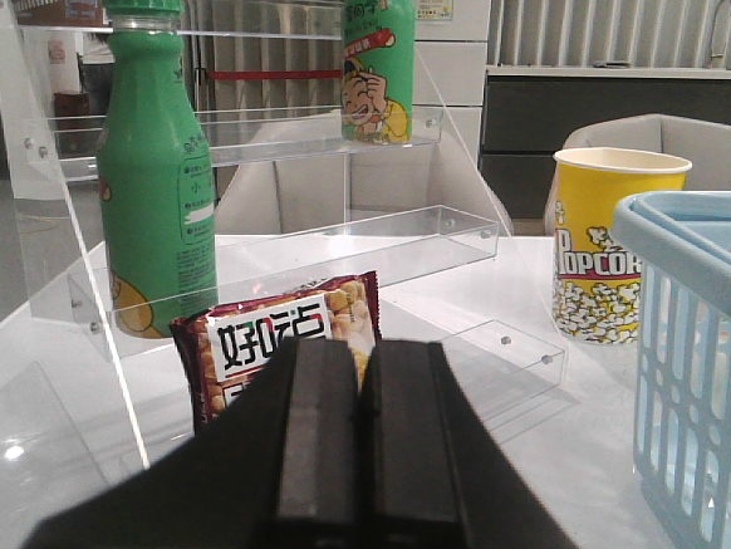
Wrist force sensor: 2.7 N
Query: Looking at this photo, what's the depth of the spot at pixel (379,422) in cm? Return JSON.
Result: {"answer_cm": 8.7}
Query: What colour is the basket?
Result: Light blue
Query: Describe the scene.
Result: A dark gripper points toward a snack packet by a clear stepped rack on a white table. Two green bottles are at the rack, and a popcorn cup and a plastic basket are on the right. Chairs and cabinets are visible in the background.
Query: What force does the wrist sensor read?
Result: The wrist force sensor reads 2.7 N.
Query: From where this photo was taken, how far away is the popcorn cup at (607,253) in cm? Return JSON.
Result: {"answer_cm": 57.4}
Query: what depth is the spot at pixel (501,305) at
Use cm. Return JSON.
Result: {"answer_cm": 70.0}
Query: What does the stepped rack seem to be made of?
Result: It seems to be made of clear plastic, probably acrylic.
